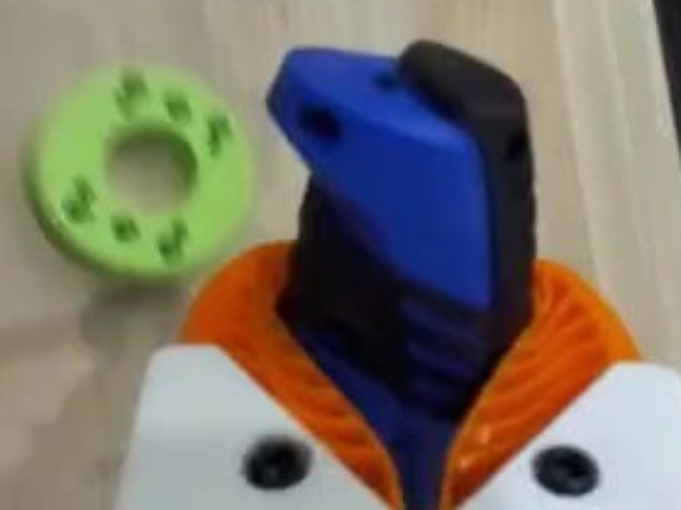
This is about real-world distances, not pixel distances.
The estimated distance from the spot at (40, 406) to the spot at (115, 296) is 50 millimetres.
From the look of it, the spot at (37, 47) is 364 millimetres from the camera.
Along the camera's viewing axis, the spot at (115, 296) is 362 millimetres out.
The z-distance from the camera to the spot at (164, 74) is 367 millimetres.
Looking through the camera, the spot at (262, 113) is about 406 millimetres away.
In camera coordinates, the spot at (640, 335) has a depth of 501 millimetres.
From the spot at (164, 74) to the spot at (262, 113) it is 54 millimetres.
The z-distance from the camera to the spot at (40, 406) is 343 millimetres.
